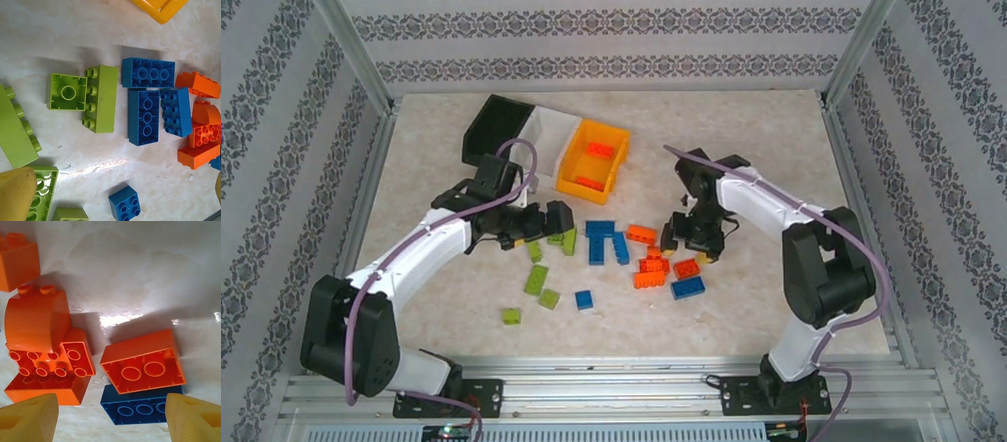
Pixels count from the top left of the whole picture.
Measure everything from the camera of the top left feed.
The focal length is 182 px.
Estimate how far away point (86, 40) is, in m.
0.185
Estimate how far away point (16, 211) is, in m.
0.080
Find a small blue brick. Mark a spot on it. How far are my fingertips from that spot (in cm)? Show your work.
Where the fingertips would meet: pixel (126, 178), depth ≈ 9.4 cm
Small blue brick: pixel (125, 204), depth ≈ 21.7 cm
Forward = object depth − fingertip depth = 21.7 − 9.4 = 12.3 cm
Right of the fingertips ≈ -0.1 cm
Down from the fingertips ≈ 7.7 cm
Distance = √(forward² + right² + down²) = √(12.3² + (-0.1)² + 7.7²) = 14.5 cm
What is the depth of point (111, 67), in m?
0.169
